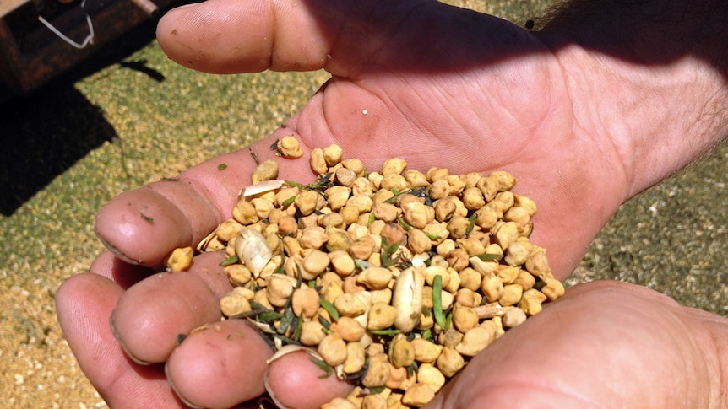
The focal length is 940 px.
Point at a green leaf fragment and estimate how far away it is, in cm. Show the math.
Location: (437, 301)
Edges: (437, 275), (440, 327)
Apparent size = √((440 - 437)² + (327 - 275)²) = 52 px
True size ≈ 1.6 cm
Depth = focal length · true size / apparent size = 940 · 1.6 / 52 = 28.9 cm
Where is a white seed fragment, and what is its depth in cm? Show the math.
Location: (408, 298)
Edges: (405, 333), (410, 267)
Apparent size = √((410 - 405)² + (333 - 267)²) = 66 px
True size ≈ 2.0 cm
Depth = focal length · true size / apparent size = 940 · 2.0 / 66 = 28.5 cm
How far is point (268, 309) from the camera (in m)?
0.285
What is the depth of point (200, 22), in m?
0.314
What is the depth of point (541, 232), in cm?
31.9
